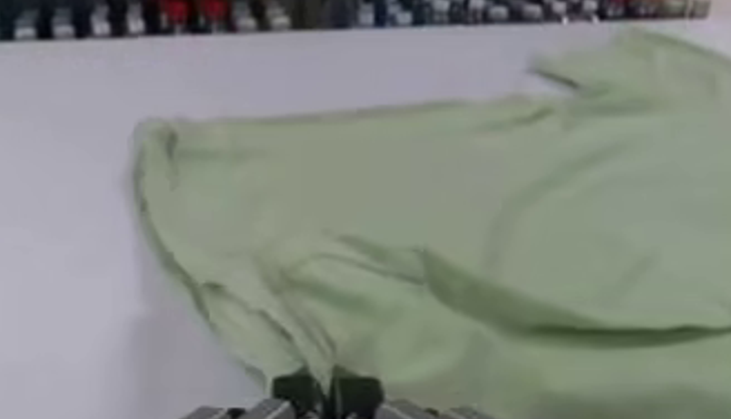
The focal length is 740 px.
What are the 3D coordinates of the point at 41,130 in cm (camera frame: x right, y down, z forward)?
(-21.4, -5.2, 46.2)

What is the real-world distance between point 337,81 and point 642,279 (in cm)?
29.0

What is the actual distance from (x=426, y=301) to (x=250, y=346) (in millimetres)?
85

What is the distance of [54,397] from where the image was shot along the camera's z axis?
0.869 feet

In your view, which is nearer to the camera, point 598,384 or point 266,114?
point 598,384

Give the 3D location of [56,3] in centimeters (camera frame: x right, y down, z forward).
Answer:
(-66.4, -44.3, 151.2)

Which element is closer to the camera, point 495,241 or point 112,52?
point 495,241

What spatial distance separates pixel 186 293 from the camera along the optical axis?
0.327 m

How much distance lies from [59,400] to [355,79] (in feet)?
1.232

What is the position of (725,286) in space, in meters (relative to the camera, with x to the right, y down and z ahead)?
(0.169, 0.036, 0.370)

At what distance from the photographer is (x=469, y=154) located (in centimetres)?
47.4

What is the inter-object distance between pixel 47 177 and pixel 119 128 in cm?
7.8

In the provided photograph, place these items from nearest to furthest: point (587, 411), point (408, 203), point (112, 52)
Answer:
point (587, 411), point (408, 203), point (112, 52)

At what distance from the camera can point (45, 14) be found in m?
1.472

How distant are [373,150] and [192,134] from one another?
0.383 feet

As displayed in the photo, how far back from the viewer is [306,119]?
503mm

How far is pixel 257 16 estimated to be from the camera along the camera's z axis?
1557mm

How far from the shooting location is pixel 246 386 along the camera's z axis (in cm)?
28.4

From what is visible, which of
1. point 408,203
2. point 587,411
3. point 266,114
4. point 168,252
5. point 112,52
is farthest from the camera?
point 112,52

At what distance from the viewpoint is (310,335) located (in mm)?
303

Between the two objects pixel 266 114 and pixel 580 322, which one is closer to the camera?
pixel 580 322

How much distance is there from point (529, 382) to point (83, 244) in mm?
218

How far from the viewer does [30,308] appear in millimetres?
308
